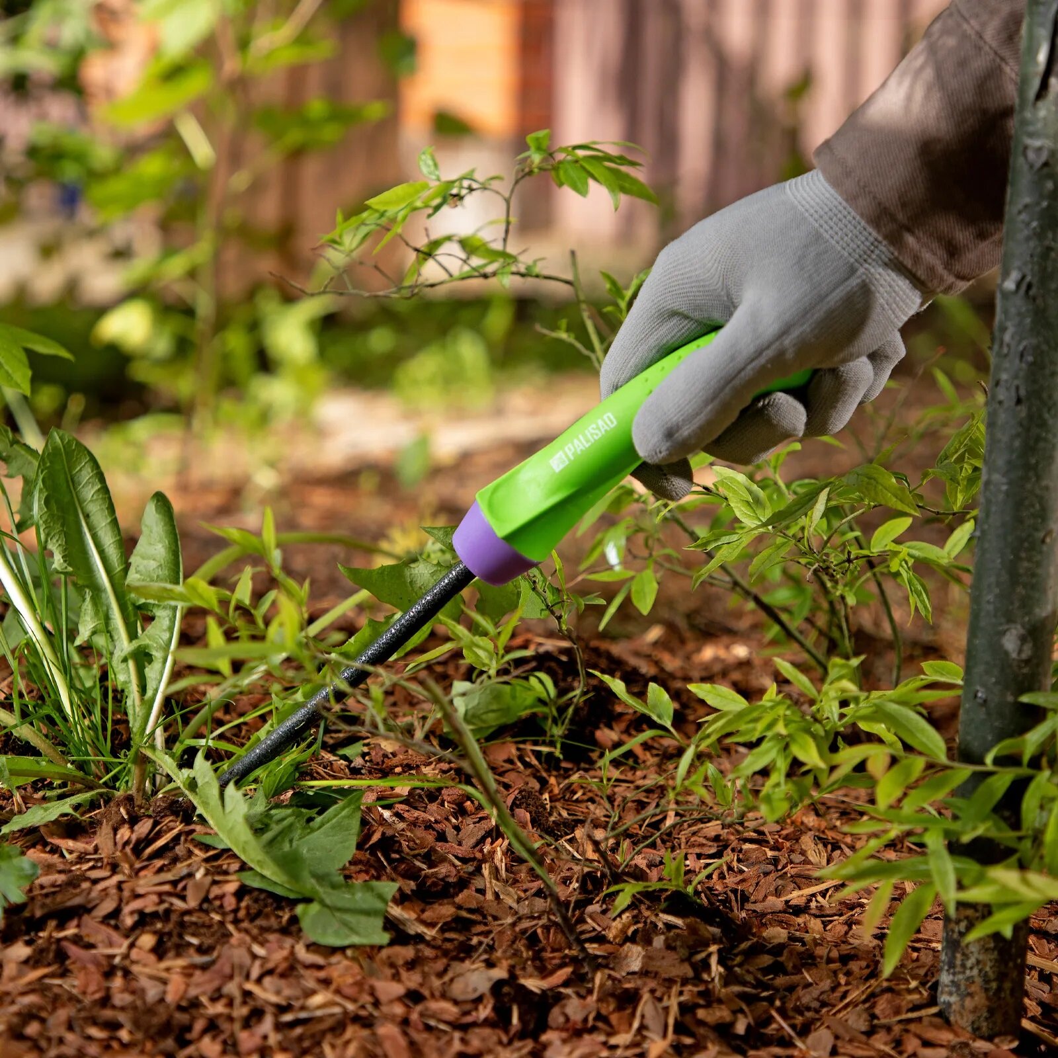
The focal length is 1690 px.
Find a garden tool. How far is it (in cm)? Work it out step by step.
Location: (507, 530)
Endpoints: (223, 784), (714, 336)
Size in the image = sqrt((714 - 223)**2 + (784 - 336)**2) = 665 px
Physical size ~ 28.5 cm
Depth = focal length * physical size / size in the image = 1690 * 28.5 / 665 = 72.4 cm
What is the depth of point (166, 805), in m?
0.749
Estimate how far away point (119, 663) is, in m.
0.778
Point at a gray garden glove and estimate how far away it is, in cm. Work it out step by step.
Location: (766, 334)
Endpoints: (636, 446), (867, 230)
Size in the image = sqrt((867 - 636)**2 + (446 - 230)**2) = 316 px
Physical size ~ 13.5 cm
Depth = focal length * physical size / size in the image = 1690 * 13.5 / 316 = 72.2 cm
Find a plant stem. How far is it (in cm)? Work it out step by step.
Location: (502, 811)
Endpoints: (426, 680), (592, 965)
Size in the image = sqrt((592 - 426)**2 + (965 - 680)**2) = 330 px
Physical size ~ 13.0 cm
Depth = focal length * physical size / size in the image = 1690 * 13.0 / 330 = 66.6 cm
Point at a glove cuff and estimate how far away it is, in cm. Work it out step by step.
Location: (858, 244)
Endpoints: (798, 177), (916, 311)
Size in the image = sqrt((916 - 798)**2 + (311 - 177)**2) = 179 px
Physical size ~ 7.6 cm
Depth = focal length * physical size / size in the image = 1690 * 7.6 / 179 = 71.8 cm
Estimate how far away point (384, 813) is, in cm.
78.1
